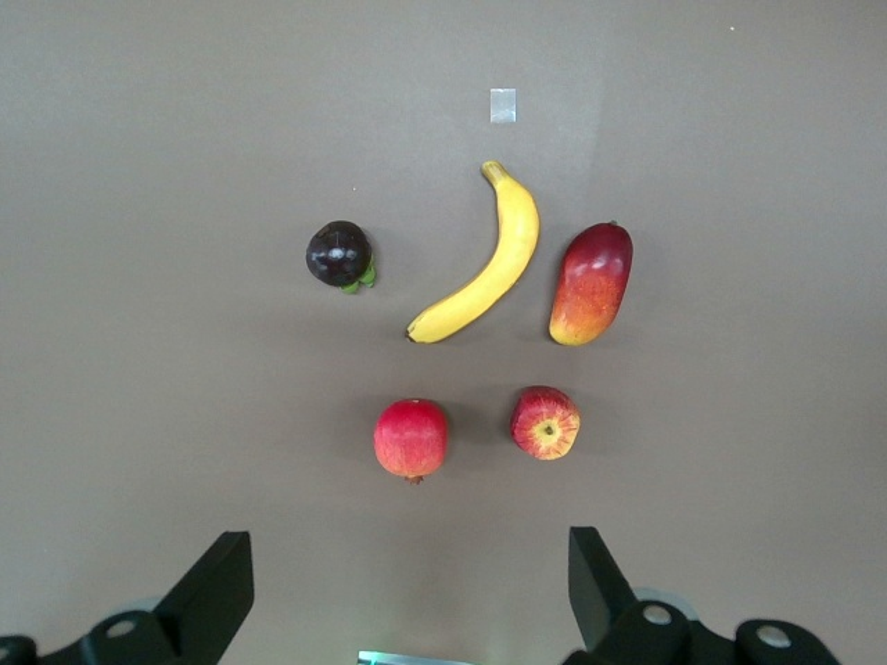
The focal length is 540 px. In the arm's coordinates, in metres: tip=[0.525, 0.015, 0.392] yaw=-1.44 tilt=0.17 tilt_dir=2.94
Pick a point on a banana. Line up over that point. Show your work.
Banana: at (463, 305)
Going straight down, the gripper lands at: (457, 310)
Gap right in the picture: about 0.006 m
Gap up in the picture: about 0.005 m
Picture right, in the arm's axes = (cos(yaw), sin(yaw)) = (cos(-1.44), sin(-1.44)) = (0.130, -0.991)
Picture up, in the arm's axes = (-sin(yaw), cos(yaw)) = (0.991, 0.130)
Move = gap right * picture right + gap up * picture up = 0.006 * (0.130, -0.991) + 0.005 * (0.991, 0.130) = (0.006, -0.005) m
New position = tip + move = (0.525, 0.015) + (0.006, -0.005) = (0.531, 0.010) m
Length of the move = sqrt(0.006^2 + (-0.005)^2) = 0.008 m
Lined up already (within 0.02 m)? 0.008 < 0.02, so yes
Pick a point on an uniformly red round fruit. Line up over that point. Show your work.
Uniformly red round fruit: at (410, 428)
Going straight down, the gripper lands at: (457, 310)
Gap right in the picture: about -0.046 m
Gap up in the picture: about -0.112 m
Picture right, in the arm's axes = (cos(yaw), sin(yaw)) = (cos(-1.44), sin(-1.44)) = (0.130, -0.991)
Picture up, in the arm's axes = (-sin(yaw), cos(yaw)) = (0.991, 0.130)
Move = gap right * picture right + gap up * picture up = -0.046 * (0.130, -0.991) + (-0.112) * (0.991, 0.130) = (-0.117, 0.031) m
New position = tip + move = (0.525, 0.015) + (-0.117, 0.031) = (0.408, 0.046) m
Length of the move = sqrt((-0.117)^2 + 0.031^2) = 0.121 m
Lined up already (within 0.02 m)? 0.121 >= 0.02, so no
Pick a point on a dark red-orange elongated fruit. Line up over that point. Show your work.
Dark red-orange elongated fruit: at (596, 266)
Going straight down, the gripper lands at: (457, 310)
Gap right in the picture: about 0.128 m
Gap up in the picture: about 0.042 m
Picture right, in the arm's axes = (cos(yaw), sin(yaw)) = (cos(-1.44), sin(-1.44)) = (0.130, -0.991)
Picture up, in the arm's axes = (-sin(yaw), cos(yaw)) = (0.991, 0.130)
Move = gap right * picture right + gap up * picture up = 0.128 * (0.130, -0.991) + 0.042 * (0.991, 0.130) = (0.058, -0.121) m
New position = tip + move = (0.525, 0.015) + (0.058, -0.121) = (0.583, -0.106) m
Length of the move = sqrt(0.058^2 + (-0.121)^2) = 0.134 m
Lined up already (within 0.02 m)? 0.134 >= 0.02, so no
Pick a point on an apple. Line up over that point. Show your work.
Apple: at (546, 414)
Going straight down, the gripper lands at: (457, 310)
Gap right in the picture: about 0.085 m
Gap up in the picture: about -0.098 m
Picture right, in the arm's axes = (cos(yaw), sin(yaw)) = (cos(-1.44), sin(-1.44)) = (0.130, -0.991)
Picture up, in the arm's axes = (-sin(yaw), cos(yaw)) = (0.991, 0.130)
Move = gap right * picture right + gap up * picture up = 0.085 * (0.130, -0.991) + (-0.098) * (0.991, 0.130) = (-0.086, -0.097) m
New position = tip + move = (0.525, 0.015) + (-0.086, -0.097) = (0.439, -0.082) m
Length of the move = sqrt((-0.086)^2 + (-0.097)^2) = 0.130 m
Lined up already (within 0.02 m)? 0.130 >= 0.02, so no
